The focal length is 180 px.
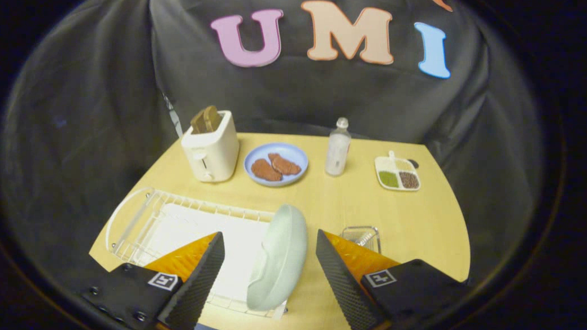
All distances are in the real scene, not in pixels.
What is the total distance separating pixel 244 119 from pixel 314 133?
0.360 meters

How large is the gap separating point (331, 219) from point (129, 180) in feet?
2.830

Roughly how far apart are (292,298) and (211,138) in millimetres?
468

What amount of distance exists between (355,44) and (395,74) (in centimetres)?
21.3

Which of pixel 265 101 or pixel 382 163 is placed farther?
pixel 265 101

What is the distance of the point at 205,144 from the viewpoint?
423mm

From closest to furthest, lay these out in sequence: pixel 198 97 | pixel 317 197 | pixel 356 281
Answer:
pixel 356 281 < pixel 317 197 < pixel 198 97

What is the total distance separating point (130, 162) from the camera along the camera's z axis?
0.607 metres

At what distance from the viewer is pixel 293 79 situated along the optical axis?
70.0 centimetres

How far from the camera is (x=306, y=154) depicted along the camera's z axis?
0.646 meters

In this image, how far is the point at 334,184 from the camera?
52.9 cm

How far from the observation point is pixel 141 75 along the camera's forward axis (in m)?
0.560

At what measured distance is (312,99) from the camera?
0.758m

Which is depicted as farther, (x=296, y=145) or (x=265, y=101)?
(x=265, y=101)

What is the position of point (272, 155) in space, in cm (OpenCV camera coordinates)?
(-7.2, -3.7, 62.4)

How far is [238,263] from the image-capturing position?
1.064 feet

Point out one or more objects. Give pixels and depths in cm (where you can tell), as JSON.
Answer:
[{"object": "white wire dish rack", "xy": [179, 223]}, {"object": "wooden counter", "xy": [417, 223], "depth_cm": 40.6}]

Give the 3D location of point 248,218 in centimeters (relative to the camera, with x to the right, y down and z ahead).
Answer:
(-10.7, 15.0, 42.2)
